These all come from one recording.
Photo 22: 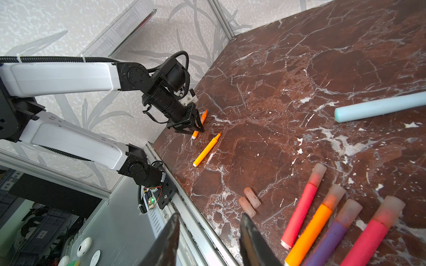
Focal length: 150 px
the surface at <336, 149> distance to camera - 25.4cm
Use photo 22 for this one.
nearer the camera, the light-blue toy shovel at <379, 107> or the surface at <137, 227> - The light-blue toy shovel at <379, 107>
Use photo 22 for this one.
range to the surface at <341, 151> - 24.9cm
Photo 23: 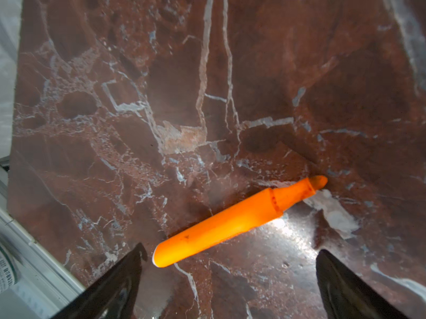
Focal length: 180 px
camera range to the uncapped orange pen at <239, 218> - 9.9cm
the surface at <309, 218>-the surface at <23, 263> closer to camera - The surface at <309, 218>
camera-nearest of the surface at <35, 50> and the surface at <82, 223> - The surface at <35, 50>
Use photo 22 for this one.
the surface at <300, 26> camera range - 50.1cm
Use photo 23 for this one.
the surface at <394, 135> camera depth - 7.0cm
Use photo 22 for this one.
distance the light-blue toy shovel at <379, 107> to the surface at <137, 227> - 62.1cm
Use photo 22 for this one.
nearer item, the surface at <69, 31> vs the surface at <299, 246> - The surface at <299, 246>
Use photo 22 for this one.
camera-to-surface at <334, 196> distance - 21.5cm
